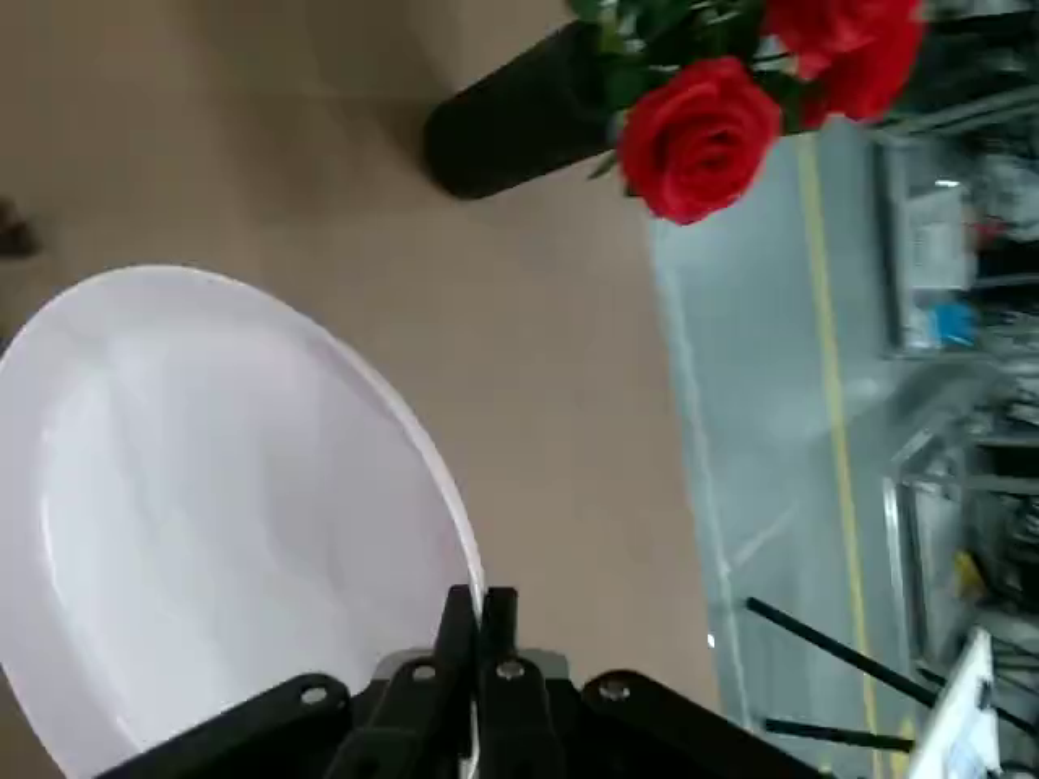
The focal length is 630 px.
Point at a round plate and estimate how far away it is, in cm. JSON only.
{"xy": [232, 515], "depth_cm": 18.6}
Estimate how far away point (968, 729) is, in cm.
177.8
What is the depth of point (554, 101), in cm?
46.2
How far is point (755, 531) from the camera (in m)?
2.504
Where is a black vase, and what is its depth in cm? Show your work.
Pixel: (528, 120)
Opposite edges: (500, 68), (541, 174)
Size in the image = sqrt((541 - 500)**2 + (174 - 68)**2) = 114 px
Actual size ~ 9.0 cm
Distance from the camera = focal length * actual size / size in the image = 630 * 9.0 / 114 = 49.7 cm
